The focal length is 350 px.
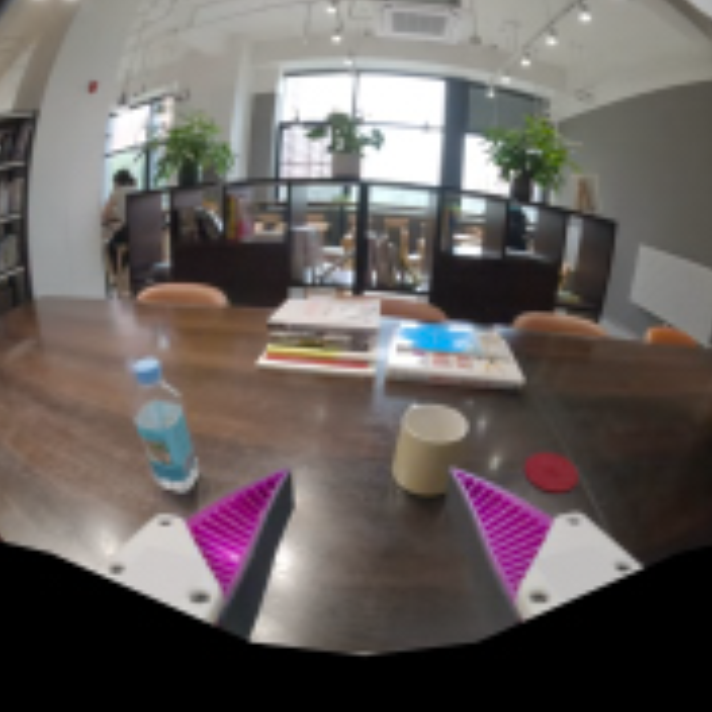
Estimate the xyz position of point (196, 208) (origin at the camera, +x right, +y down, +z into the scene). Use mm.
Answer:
(-933, -838, 1769)

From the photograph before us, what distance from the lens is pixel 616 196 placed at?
3204 mm

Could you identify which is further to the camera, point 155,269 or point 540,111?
point 540,111

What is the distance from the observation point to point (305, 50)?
4.090 m

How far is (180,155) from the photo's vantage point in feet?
5.153

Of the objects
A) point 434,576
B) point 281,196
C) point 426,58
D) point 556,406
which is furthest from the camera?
point 281,196

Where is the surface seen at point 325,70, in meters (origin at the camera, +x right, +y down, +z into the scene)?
(-0.578, -4.960, 4.666)

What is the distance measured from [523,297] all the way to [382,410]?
150.9cm

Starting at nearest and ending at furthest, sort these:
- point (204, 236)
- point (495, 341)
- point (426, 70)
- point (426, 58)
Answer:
1. point (495, 341)
2. point (204, 236)
3. point (426, 58)
4. point (426, 70)

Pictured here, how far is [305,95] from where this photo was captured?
491.2 cm

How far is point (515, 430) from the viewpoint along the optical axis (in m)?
0.540

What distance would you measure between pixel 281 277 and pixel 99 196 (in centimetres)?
222.0

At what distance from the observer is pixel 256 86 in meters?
4.740

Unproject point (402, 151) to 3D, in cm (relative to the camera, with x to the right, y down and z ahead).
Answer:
(78.7, -350.3, 533.2)

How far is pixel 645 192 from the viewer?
2626 millimetres

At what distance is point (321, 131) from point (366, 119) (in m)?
4.446

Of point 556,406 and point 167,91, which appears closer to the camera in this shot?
point 556,406

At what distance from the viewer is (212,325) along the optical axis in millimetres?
915

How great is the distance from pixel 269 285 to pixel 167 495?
159.1 cm

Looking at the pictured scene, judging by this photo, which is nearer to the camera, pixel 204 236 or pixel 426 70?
pixel 204 236

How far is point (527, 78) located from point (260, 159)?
4.850 m

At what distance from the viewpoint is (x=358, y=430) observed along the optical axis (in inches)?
21.29

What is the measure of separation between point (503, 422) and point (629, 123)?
4.751 metres
